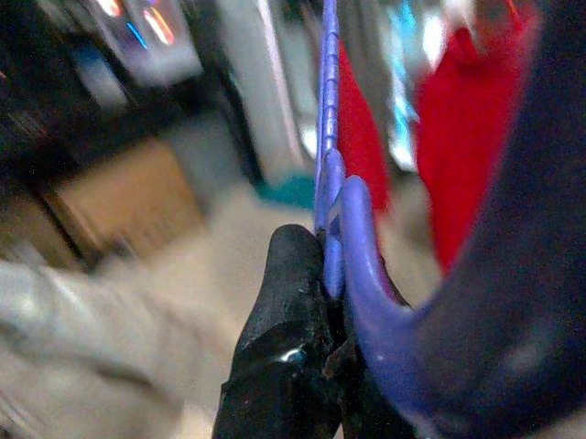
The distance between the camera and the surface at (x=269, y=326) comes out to 6.3 cm.
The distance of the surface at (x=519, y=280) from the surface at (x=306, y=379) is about 3.7 cm.
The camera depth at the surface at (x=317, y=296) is 6.6 cm.
